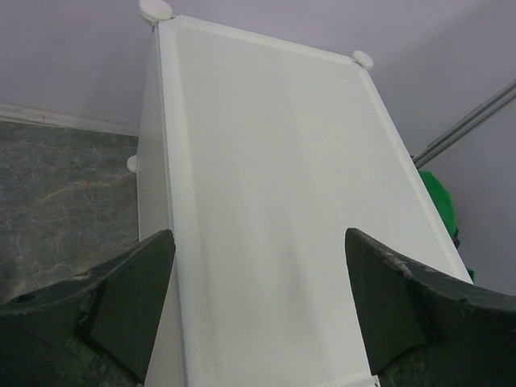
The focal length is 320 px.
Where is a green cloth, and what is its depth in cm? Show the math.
Position in the image: (441, 197)
Edge pixels: (428, 172), (456, 227)
Apparent size = √((456 − 428)² + (227 − 172)²) = 62 px
Real size ≈ 15.5 cm
Depth = focal length × real size ÷ apparent size = 320 × 15.5 ÷ 62 = 80.0 cm
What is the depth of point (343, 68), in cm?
44.4
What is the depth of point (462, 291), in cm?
7.3
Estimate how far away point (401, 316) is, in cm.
8.4
